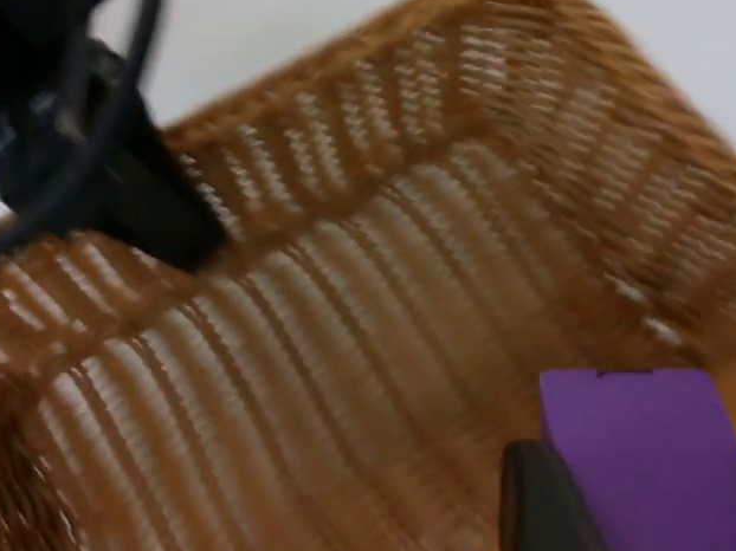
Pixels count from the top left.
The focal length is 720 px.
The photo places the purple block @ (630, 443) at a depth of 108 mm.
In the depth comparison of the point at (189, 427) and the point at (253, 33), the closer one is the point at (189, 427).
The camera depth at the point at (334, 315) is 370 mm.
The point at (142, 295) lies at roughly 366 mm from the camera.
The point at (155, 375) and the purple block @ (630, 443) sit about 293 mm from each other.
